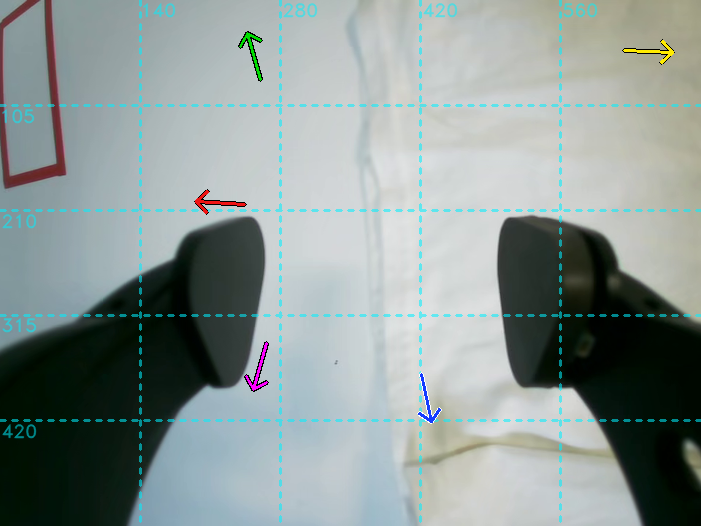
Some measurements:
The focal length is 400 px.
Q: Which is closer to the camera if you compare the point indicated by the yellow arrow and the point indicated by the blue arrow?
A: The point indicated by the yellow arrow
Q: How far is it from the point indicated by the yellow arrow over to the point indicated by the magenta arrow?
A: Around 29.9 cm
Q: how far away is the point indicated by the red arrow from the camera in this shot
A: Around 29.7 cm
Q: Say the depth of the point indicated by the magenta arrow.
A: Around 27.7 cm
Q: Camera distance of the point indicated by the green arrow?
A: Around 27.2 cm
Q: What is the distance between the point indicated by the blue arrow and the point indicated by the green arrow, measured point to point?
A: Around 27.3 cm
